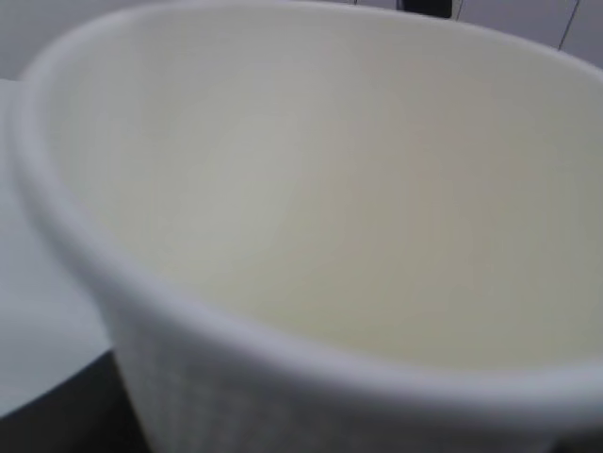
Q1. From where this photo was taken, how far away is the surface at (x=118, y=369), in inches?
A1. 3.4

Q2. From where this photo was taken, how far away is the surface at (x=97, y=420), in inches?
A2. 3.1

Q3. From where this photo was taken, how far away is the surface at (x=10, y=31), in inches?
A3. 24.3

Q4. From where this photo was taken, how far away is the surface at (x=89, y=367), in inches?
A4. 3.4

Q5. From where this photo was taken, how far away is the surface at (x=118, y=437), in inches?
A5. 3.4

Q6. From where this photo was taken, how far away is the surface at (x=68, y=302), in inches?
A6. 9.9

